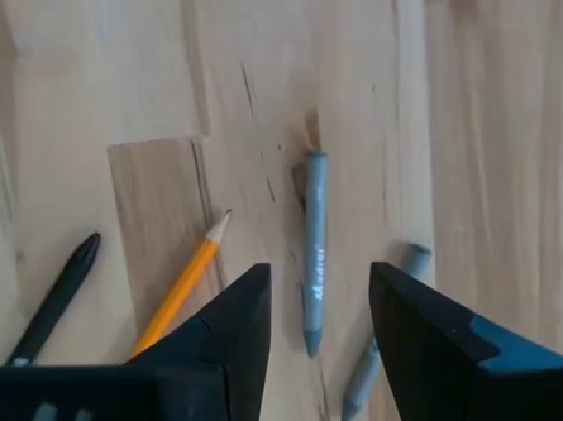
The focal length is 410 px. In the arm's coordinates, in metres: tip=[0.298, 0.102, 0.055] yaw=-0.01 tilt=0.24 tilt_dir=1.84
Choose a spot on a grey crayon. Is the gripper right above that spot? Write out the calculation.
Grey crayon: at (313, 252)
Where the gripper would land: (321, 234)
Gap right in the image ≈ -0.003 m
Gap up in the image ≈ -0.008 m
Image right, in the arm's axes = (cos(yaw), sin(yaw)) = (cos(-0.01), sin(-0.01)) = (1.000, -0.010)
Image up, in the arm's axes = (-sin(yaw), cos(yaw)) = (0.010, 1.000)
Move = gap right × image right + gap up × image up = -0.003 × (1.000, -0.010) + (-0.008) × (0.010, 1.000) = (-0.003, -0.008) m
New position = tip + move = (0.298, 0.102) + (-0.003, -0.008) = (0.295, 0.094) m
Distance to move = √((-0.003)² + (-0.008)²) = 0.009 m
Lined up (within 0.02 m)? 0.009 < 0.02, so yes
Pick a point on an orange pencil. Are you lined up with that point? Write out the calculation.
Orange pencil: at (180, 285)
Where the gripper would land: (321, 234)
Gap right in the image ≈ -0.059 m
Gap up in the image ≈ -0.023 m
Image right, in the arm's axes = (cos(yaw), sin(yaw)) = (cos(-0.01), sin(-0.01)) = (1.000, -0.010)
Image up, in the arm's axes = (-sin(yaw), cos(yaw)) = (0.010, 1.000)
Move = gap right × image right + gap up × image up = -0.059 × (1.000, -0.010) + (-0.023) × (0.010, 1.000) = (-0.059, -0.022) m
New position = tip + move = (0.298, 0.102) + (-0.059, -0.022) = (0.239, 0.080) m
Distance to move = √((-0.059)² + (-0.022)²) = 0.063 m
Lined up (within 0.02 m)? 0.063 ≥ 0.02, so no
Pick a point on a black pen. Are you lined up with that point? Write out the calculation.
Black pen: at (55, 298)
Where the gripper would land: (321, 234)
Gap right in the image ≈ -0.113 m
Gap up in the image ≈ -0.029 m
Image right, in the arm's axes = (cos(yaw), sin(yaw)) = (cos(-0.01), sin(-0.01)) = (1.000, -0.010)
Image up, in the arm's axes = (-sin(yaw), cos(yaw)) = (0.010, 1.000)
Move = gap right × image right + gap up × image up = -0.113 × (1.000, -0.010) + (-0.029) × (0.010, 1.000) = (-0.113, -0.028) m
New position = tip + move = (0.298, 0.102) + (-0.113, -0.028) = (0.185, 0.074) m
Distance to move = √((-0.113)² + (-0.028)²) = 0.116 m
Lined up (within 0.02 m)? 0.116 ≥ 0.02, so no
